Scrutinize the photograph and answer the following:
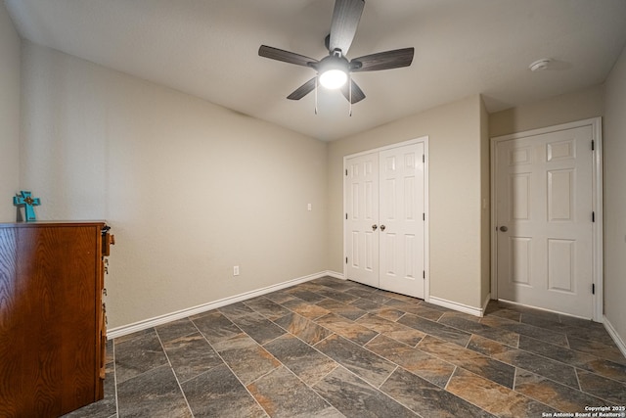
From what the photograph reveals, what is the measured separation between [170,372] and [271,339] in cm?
78

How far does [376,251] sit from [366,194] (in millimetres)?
892

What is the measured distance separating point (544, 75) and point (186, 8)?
122 inches

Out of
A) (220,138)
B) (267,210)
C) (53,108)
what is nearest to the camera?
(53,108)

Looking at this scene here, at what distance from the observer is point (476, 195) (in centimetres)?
253

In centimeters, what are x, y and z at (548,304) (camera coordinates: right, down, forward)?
(270, 110, 264)

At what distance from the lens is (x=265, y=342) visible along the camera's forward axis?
2031 millimetres

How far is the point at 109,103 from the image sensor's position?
208 cm

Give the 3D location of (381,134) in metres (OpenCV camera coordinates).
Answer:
(1.02, -1.10, 3.42)

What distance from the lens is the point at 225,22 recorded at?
1.62 m

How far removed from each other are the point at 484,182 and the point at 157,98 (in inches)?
145

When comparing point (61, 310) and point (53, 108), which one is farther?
point (53, 108)

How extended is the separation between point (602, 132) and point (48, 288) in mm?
4738

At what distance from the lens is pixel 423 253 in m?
2.99

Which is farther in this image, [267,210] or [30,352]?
[267,210]

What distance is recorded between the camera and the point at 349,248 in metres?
3.90

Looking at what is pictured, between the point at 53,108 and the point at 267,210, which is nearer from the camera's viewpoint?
the point at 53,108

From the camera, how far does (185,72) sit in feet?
7.09

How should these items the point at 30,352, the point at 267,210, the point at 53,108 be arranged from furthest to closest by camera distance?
1. the point at 267,210
2. the point at 53,108
3. the point at 30,352

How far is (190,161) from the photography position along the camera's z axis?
8.42ft

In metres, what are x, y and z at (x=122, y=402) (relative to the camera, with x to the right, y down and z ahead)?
(-1.15, 1.17, 1.39)

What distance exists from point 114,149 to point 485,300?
425 cm

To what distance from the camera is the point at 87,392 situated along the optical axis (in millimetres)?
1391
